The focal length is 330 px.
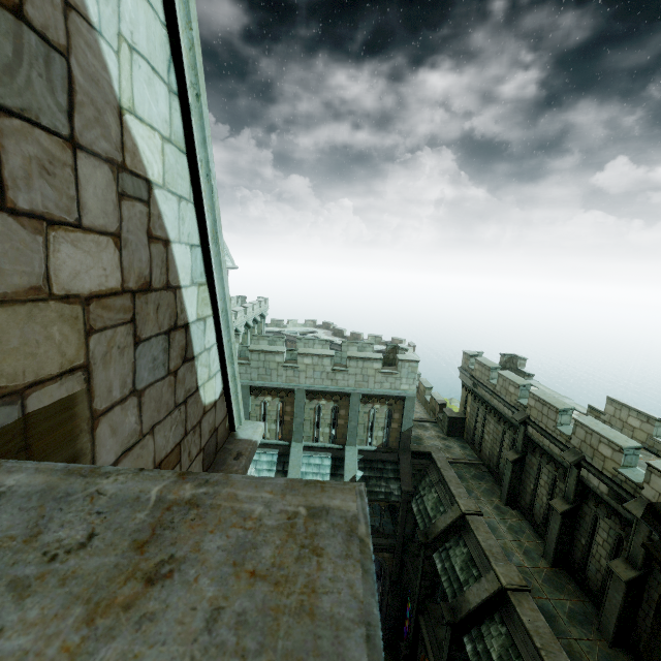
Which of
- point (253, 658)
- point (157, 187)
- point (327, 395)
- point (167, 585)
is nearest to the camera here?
point (253, 658)

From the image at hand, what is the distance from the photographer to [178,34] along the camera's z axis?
2.14 m

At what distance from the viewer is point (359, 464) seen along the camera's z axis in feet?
64.7

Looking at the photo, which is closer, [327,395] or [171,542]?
[171,542]

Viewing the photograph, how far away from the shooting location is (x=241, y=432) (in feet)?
14.5

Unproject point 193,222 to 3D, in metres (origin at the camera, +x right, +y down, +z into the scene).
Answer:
(-1.14, -0.90, 2.75)

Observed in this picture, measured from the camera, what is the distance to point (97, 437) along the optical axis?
1736 mm

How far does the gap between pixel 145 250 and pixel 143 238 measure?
7 cm

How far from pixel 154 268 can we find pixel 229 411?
2.40 m

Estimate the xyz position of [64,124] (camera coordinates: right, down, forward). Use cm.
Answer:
(-113, -87, 140)

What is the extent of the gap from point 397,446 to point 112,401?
19949 millimetres

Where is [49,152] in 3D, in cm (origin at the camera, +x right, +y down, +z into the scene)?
(-113, -72, 133)

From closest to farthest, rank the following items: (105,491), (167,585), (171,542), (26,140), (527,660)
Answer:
(167,585), (171,542), (105,491), (26,140), (527,660)

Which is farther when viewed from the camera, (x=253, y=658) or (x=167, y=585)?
(x=167, y=585)

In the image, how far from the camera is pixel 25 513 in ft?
2.23

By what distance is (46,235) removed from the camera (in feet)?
4.41

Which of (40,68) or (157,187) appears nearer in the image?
(40,68)

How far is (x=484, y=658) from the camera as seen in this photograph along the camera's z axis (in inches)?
428

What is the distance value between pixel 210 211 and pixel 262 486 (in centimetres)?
267

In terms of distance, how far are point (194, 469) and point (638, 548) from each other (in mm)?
13568

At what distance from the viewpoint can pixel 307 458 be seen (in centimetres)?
1977

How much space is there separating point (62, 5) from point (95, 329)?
1361 millimetres

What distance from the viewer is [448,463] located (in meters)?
18.8
